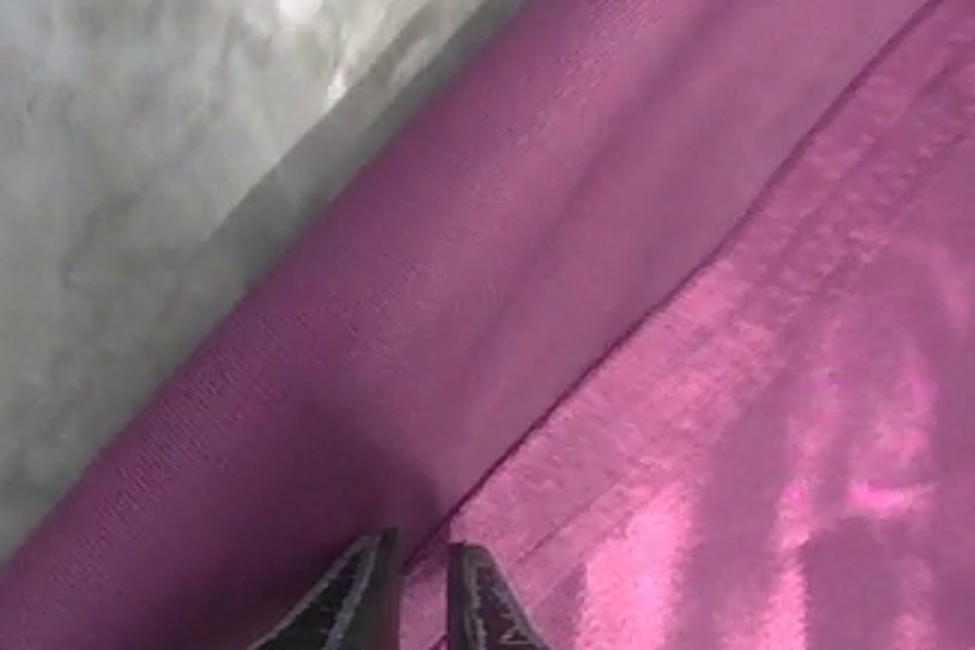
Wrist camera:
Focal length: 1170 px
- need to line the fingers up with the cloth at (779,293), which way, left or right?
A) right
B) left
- A) right
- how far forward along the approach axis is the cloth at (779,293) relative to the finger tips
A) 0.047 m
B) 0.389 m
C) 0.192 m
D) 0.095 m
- A) 0.047 m
